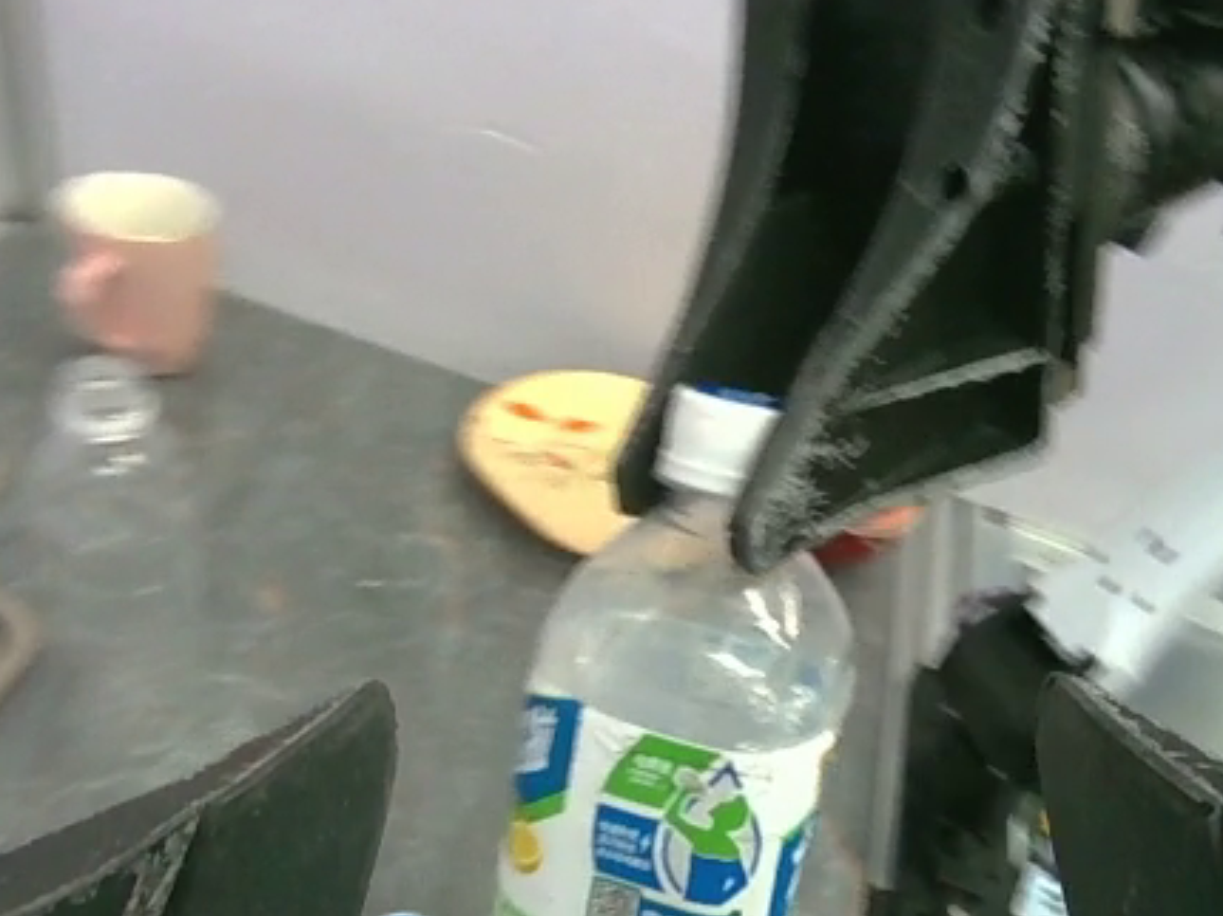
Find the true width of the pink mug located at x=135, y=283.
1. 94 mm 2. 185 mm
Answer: 1
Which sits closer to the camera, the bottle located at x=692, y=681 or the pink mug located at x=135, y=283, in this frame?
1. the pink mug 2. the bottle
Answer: 2
